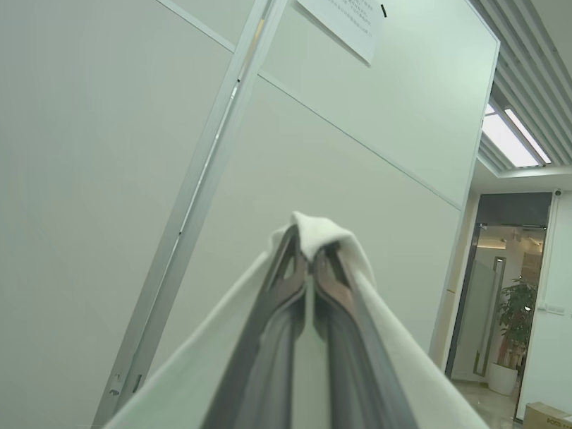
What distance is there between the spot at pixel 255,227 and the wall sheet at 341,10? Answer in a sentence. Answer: As the crow flies, the spot at pixel 255,227 to the wall sheet at 341,10 is 68.1 cm.
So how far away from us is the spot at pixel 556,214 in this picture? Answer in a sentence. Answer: The spot at pixel 556,214 lies at roughly 339.3 cm from the camera.
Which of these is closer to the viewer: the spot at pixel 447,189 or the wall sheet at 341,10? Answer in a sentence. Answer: Comparing the spot at pixel 447,189 and the wall sheet at 341,10, the smaller distance from the camera belongs to the wall sheet at 341,10.
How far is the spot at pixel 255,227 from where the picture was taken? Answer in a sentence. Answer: The camera sees the spot at pixel 255,227 at a depth of 87.6 cm.
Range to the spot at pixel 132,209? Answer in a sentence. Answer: From where the picture was taken, the spot at pixel 132,209 is about 71.4 cm away.
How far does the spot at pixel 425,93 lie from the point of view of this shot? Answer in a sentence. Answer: Seen from the camera, the spot at pixel 425,93 lies at a depth of 122.7 cm.
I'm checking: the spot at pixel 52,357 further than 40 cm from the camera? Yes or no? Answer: yes
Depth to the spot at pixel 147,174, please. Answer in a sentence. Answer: The spot at pixel 147,174 lies at roughly 73.2 cm from the camera.
